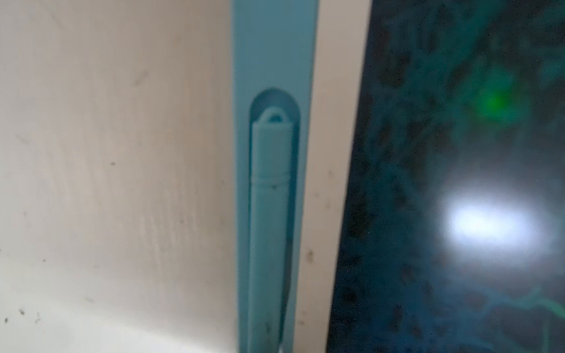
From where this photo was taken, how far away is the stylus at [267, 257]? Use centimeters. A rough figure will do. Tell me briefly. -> Its depth is about 8 cm.
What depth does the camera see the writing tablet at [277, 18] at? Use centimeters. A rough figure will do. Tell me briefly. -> Estimated at 6 cm.
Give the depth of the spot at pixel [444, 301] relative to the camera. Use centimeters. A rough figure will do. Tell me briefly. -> Looks like 8 cm.
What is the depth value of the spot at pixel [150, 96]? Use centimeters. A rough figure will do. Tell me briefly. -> Depth: 8 cm.
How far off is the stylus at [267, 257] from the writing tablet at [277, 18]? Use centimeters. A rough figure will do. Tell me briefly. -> It comes to 5 cm.
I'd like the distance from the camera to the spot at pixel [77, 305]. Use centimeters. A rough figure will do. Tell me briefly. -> 11 cm or so.
